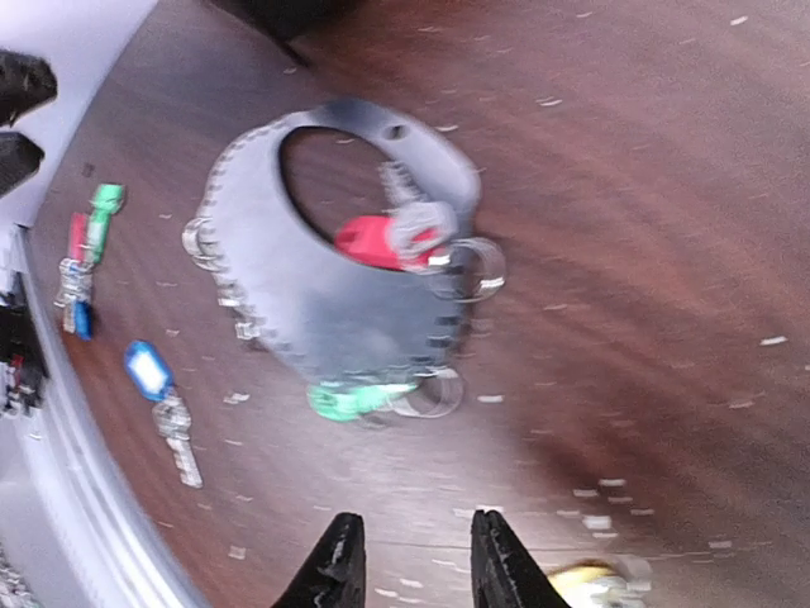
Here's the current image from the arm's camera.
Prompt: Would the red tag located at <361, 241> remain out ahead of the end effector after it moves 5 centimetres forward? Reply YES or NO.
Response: YES

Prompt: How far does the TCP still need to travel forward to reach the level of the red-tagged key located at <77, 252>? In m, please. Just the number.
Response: 0.225

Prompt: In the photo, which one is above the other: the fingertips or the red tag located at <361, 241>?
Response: the red tag located at <361, 241>

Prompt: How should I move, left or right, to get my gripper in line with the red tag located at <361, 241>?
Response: left

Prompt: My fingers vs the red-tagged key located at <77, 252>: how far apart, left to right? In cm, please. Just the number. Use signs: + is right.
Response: -29.2

